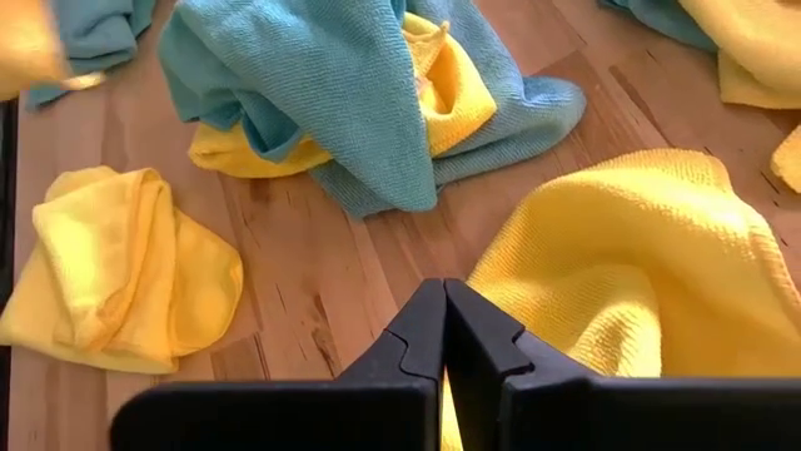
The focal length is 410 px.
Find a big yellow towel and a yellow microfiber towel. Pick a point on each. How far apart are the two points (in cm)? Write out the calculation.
Big yellow towel: pixel (632, 262), depth ≈ 19.2 cm
Yellow microfiber towel: pixel (123, 301), depth ≈ 26.4 cm
Offset across the image ≈ 29.6 cm
Depth offset = 26.4 - 19.2 = 7.2 cm
Total distance = √(offset across the image² + depth offset²) = √(29.6² + 7.2²) = 30.5 cm
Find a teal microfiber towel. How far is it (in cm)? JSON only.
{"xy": [102, 24], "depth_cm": 36.9}
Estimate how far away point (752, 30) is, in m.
0.195
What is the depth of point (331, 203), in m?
0.276
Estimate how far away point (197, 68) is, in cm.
24.7
